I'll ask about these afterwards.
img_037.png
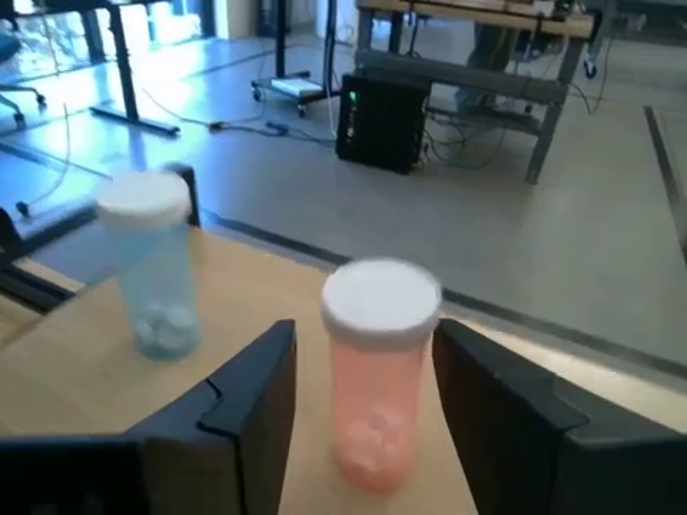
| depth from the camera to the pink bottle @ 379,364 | 0.1 meters |
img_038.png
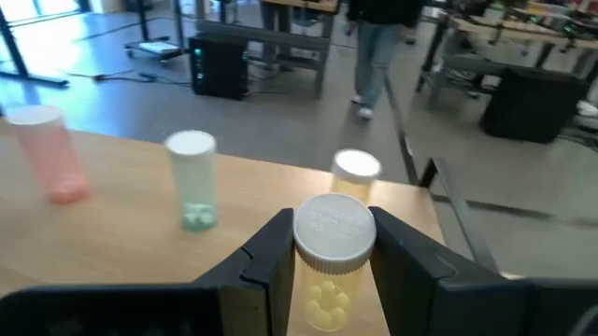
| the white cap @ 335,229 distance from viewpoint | 0.1 meters |
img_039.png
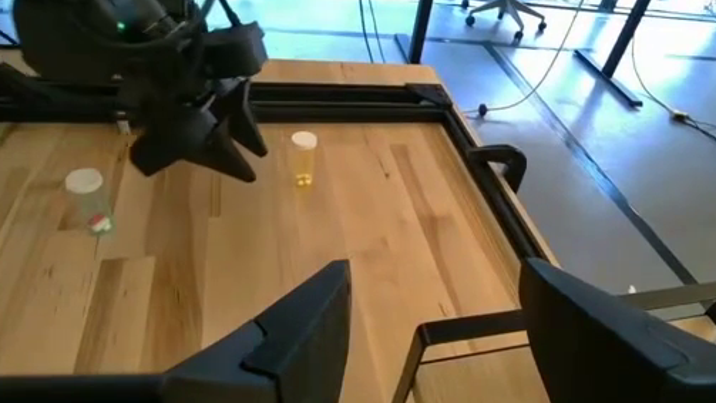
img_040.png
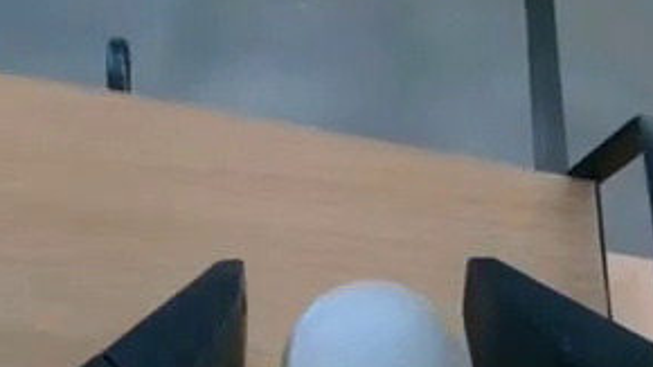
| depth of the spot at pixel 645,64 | 1.6 meters |
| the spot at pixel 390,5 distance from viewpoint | 1.5 meters |
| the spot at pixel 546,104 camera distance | 1.5 meters |
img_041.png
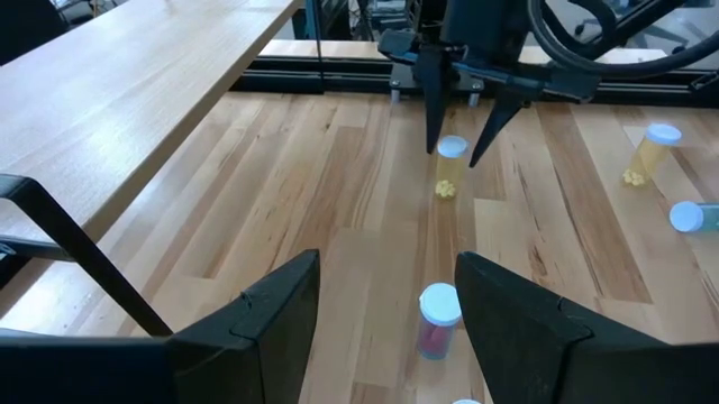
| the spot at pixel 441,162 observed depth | 0.3 meters |
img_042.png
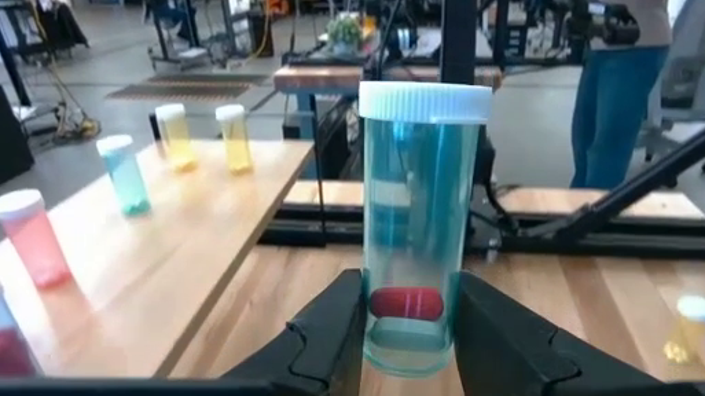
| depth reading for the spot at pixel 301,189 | 0.7 meters |
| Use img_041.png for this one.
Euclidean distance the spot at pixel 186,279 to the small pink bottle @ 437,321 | 0.2 meters |
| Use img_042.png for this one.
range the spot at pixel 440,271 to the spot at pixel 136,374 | 0.2 meters |
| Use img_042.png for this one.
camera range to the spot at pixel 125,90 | 4.6 meters |
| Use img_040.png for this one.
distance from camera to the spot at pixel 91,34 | 1.3 meters |
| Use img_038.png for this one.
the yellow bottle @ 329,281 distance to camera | 0.1 meters |
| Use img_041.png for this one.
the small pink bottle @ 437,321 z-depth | 0.2 meters |
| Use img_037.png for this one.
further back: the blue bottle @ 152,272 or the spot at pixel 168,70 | The spot at pixel 168,70 |
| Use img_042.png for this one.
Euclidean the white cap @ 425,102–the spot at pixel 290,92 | 1.5 meters |
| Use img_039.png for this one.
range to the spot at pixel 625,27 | 2.8 meters |
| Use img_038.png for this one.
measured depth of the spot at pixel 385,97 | 3.3 meters |
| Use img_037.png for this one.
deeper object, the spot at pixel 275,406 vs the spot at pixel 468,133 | The spot at pixel 468,133 |
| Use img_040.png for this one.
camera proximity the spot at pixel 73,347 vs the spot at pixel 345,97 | The spot at pixel 73,347 |
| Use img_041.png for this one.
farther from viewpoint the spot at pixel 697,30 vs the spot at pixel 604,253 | The spot at pixel 697,30 |
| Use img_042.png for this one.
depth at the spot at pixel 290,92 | 1.6 meters |
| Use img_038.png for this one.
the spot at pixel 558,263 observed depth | 1.6 meters |
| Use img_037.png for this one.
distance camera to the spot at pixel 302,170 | 2.6 meters |
